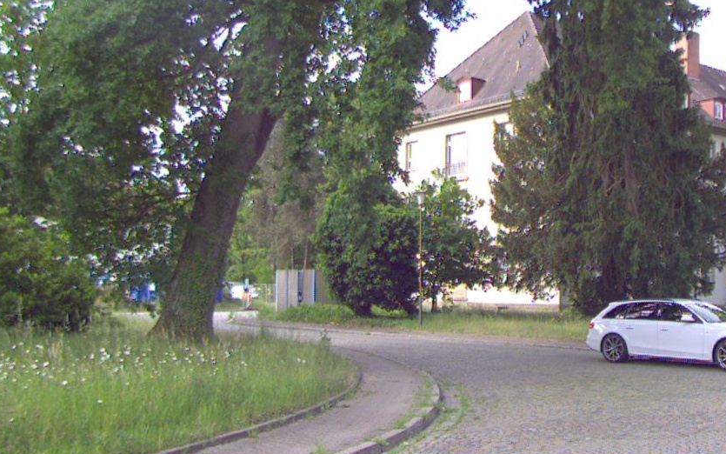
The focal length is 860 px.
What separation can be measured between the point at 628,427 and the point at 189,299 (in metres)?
11.7

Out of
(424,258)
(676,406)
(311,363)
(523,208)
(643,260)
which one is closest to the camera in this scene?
(676,406)

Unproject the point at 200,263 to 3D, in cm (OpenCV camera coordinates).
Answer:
(-362, 80, 1924)

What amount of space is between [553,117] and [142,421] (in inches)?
1083

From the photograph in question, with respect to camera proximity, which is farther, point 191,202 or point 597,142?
point 597,142

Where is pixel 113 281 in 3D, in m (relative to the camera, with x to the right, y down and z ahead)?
(-5.56, 1.18, 19.30)

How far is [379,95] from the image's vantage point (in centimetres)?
1269

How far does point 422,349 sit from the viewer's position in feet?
70.9

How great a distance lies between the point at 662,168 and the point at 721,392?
2153 centimetres

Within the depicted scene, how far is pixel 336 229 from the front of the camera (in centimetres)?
1409

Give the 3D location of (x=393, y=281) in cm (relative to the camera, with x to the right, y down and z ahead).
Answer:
(137, 234, 3791)

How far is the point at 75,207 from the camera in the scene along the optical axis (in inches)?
758

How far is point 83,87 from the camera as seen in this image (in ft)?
46.6

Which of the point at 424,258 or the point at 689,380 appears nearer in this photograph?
the point at 689,380

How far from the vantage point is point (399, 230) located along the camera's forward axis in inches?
1487

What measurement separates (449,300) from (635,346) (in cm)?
2448

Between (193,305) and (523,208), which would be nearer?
(193,305)

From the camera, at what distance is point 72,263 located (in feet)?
67.6

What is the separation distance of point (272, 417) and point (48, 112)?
9.72m

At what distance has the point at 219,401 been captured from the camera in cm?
952

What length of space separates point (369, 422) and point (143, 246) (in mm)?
14230

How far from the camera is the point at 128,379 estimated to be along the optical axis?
32.2ft

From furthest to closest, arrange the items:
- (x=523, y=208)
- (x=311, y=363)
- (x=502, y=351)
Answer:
(x=523, y=208) > (x=502, y=351) > (x=311, y=363)
